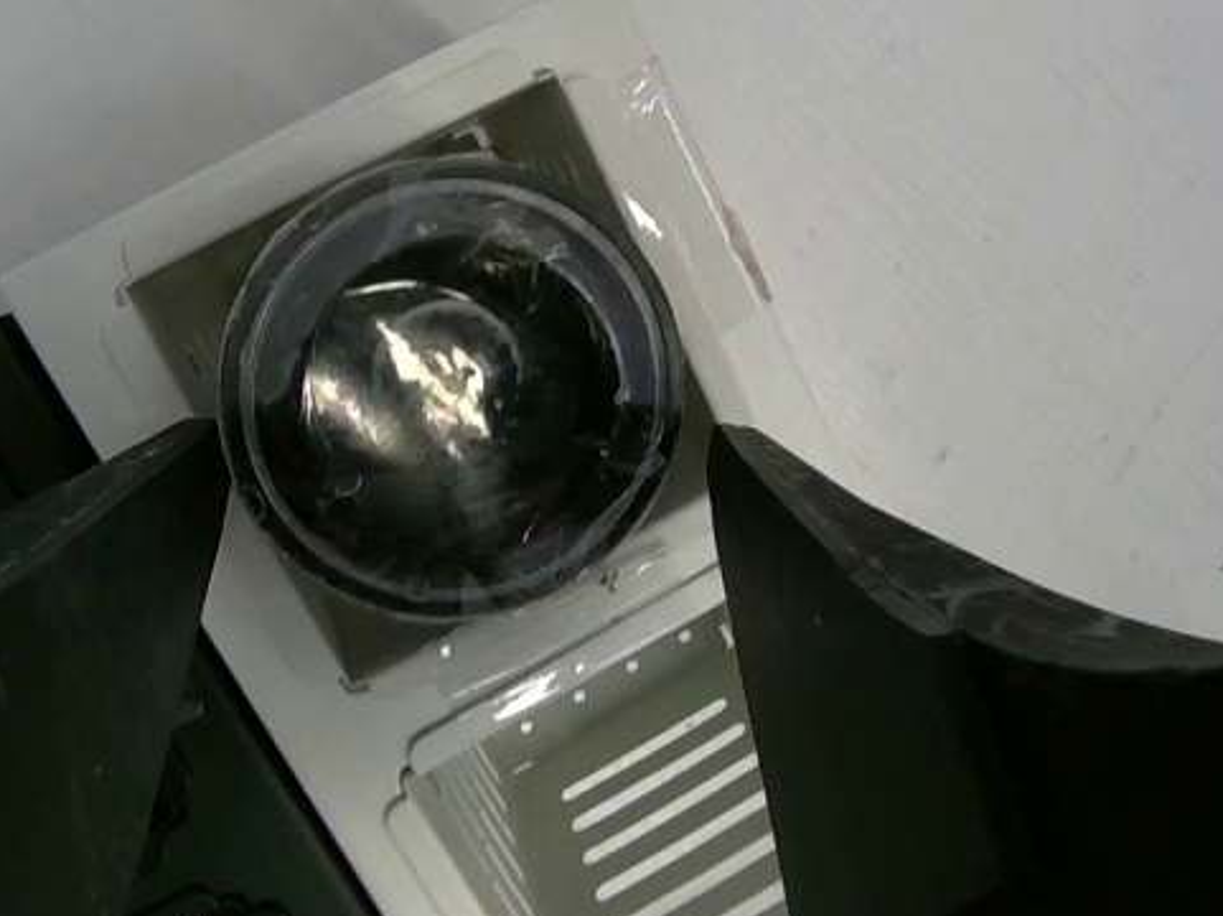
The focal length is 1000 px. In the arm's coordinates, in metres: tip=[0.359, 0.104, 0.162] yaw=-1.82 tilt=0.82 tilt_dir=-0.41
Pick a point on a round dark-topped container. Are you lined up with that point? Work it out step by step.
Round dark-topped container: at (448, 380)
Going straight down, the gripper lands at: (463, 445)
Gap right in the picture: about -0.004 m
Gap up in the picture: about 0.012 m
Picture right, in the arm's axes = (cos(yaw), sin(yaw)) = (cos(-1.82), sin(-1.82)) = (-0.247, -0.969)
Picture up, in the arm's axes = (-sin(yaw), cos(yaw)) = (0.969, -0.247)
Move = gap right * picture right + gap up * picture up = -0.004 * (-0.247, -0.969) + 0.012 * (0.969, -0.247) = (0.013, 0.001) m
Goal = tip + move = (0.359, 0.104) + (0.013, 0.001) = (0.372, 0.105) m
Distance to move = sqrt(0.013^2 + 0.001^2) = 0.013 m
Lined up (within 0.02 m)? 0.013 < 0.02, so yes
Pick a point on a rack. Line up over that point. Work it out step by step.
Rack: at (545, 797)
Going straight down, the gripper lands at: (463, 445)
Gap right in the picture: about 0.020 m
Gap up in the picture: about -0.076 m
Picture right, in the arm's axes = (cos(yaw), sin(yaw)) = (cos(-1.82), sin(-1.82)) = (-0.247, -0.969)
Picture up, in the arm's axes = (-sin(yaw), cos(yaw)) = (0.969, -0.247)
Move = gap right * picture right + gap up * picture up = 0.020 * (-0.247, -0.969) + (-0.076) * (0.969, -0.247) = (-0.079, -0.001) m
Goal = tip + move = (0.359, 0.104) + (-0.079, -0.001) = (0.280, 0.103) m
Distance to move = sqrt((-0.079)^2 + (-0.001)^2) = 0.079 m
Lined up before moving (within 0.02 m)? 0.079 >= 0.02, so no
